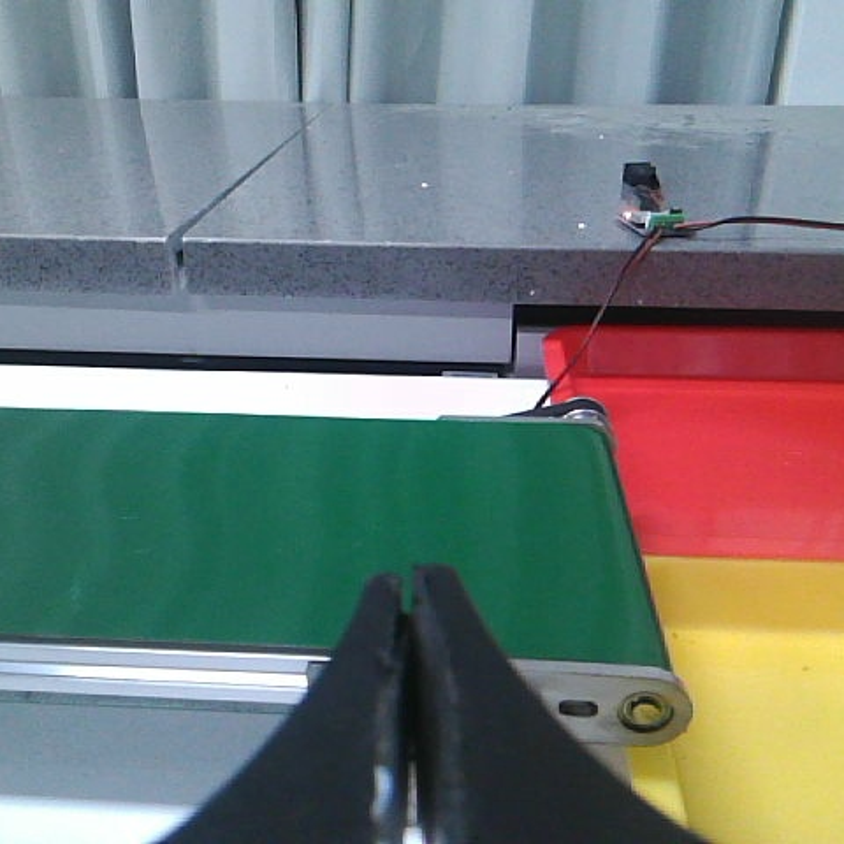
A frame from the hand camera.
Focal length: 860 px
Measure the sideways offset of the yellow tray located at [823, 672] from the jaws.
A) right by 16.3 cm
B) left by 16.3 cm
A) right by 16.3 cm
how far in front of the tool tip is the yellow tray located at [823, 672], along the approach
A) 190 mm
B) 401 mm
A) 190 mm
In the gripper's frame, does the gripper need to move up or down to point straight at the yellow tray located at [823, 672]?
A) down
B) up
A) down
